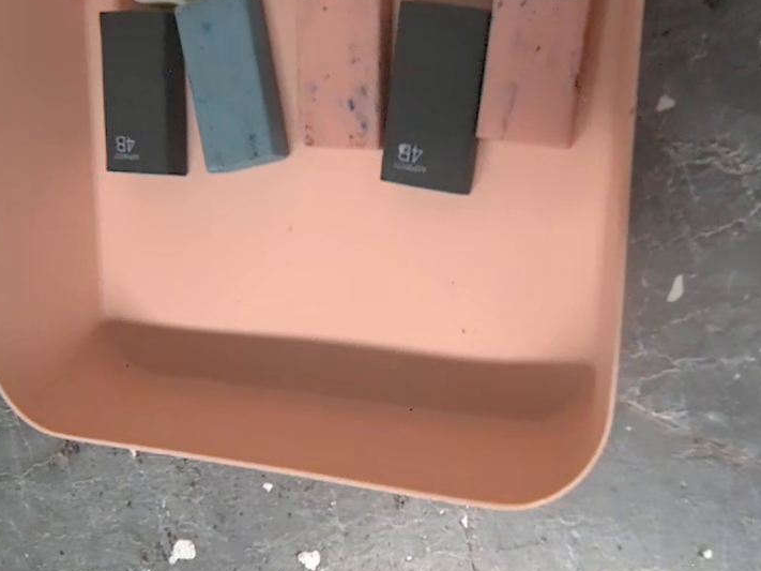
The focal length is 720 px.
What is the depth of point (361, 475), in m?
0.202
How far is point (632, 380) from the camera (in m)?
0.205
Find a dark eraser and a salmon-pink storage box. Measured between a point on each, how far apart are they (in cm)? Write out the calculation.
Dark eraser: pixel (444, 33), depth ≈ 19.2 cm
Salmon-pink storage box: pixel (309, 319), depth ≈ 23.0 cm
Offset in the image plane ≈ 8.1 cm
Depth offset = 23.0 - 19.2 = 3.8 cm
Straight-line distance = sqrt(offset in the image plane^2 + depth offset^2) = sqrt(8.1^2 + 3.8^2) = 8.9 cm
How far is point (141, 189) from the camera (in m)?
0.239
